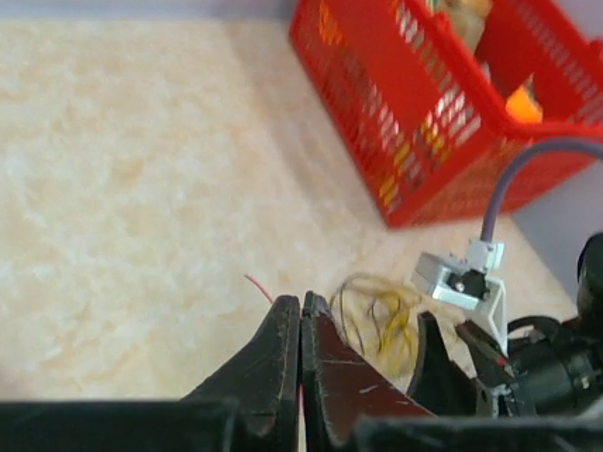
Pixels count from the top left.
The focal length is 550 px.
* **camera range to the spot at (407,23):** 620 millimeters
* **the spot at (154,40) depth from viewpoint:** 742 millimeters
* **the spot at (558,451) distance from viewpoint:** 32 millimeters
* **the spot at (321,342) depth from viewpoint:** 105 millimeters
* **camera-to-spot at (199,228) distance:** 599 millimeters
